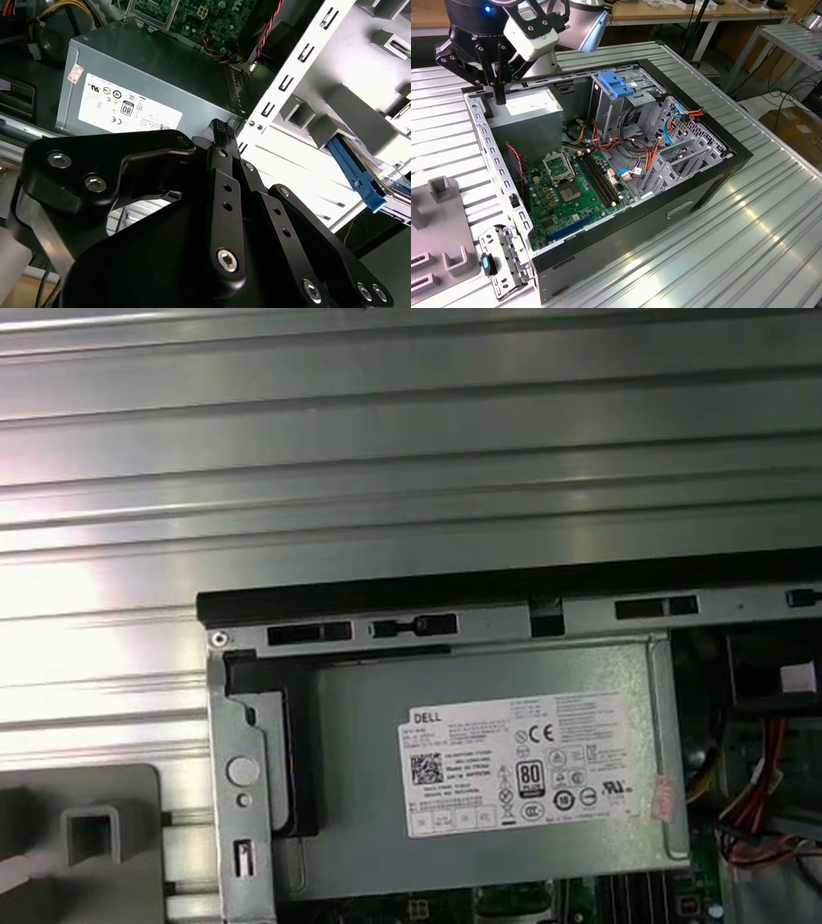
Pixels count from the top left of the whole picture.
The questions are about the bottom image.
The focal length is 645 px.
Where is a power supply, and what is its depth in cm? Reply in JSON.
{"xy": [491, 775], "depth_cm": 21.2}
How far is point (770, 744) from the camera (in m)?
0.311
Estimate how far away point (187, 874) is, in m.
0.368
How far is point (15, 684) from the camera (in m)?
0.374
